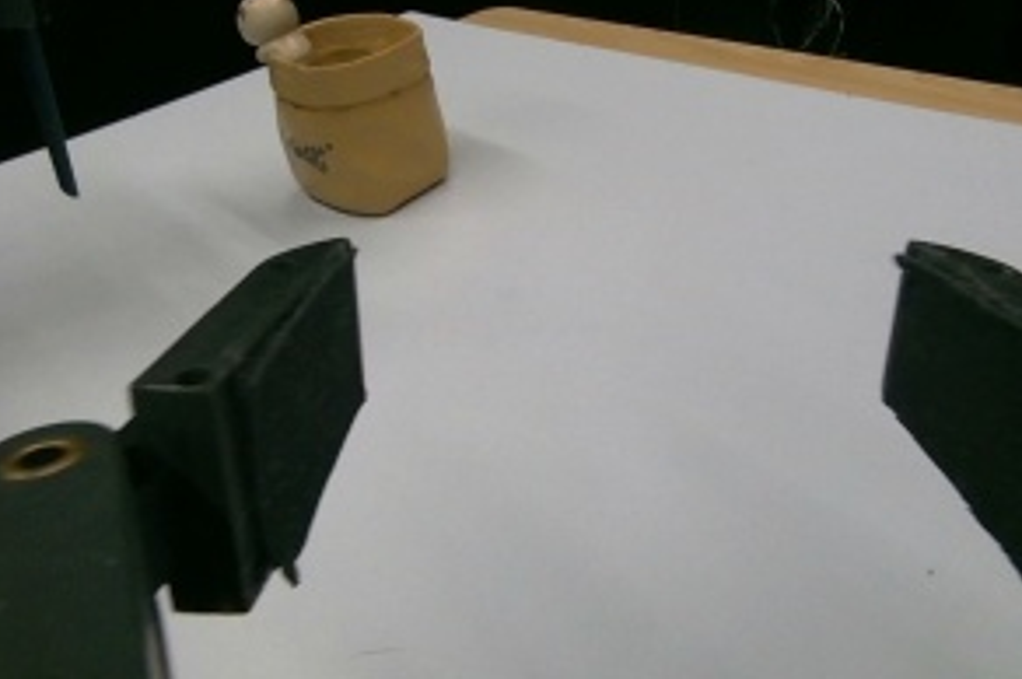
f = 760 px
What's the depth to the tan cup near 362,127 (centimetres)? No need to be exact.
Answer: It's about 34 centimetres away.
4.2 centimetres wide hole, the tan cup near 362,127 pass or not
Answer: nope
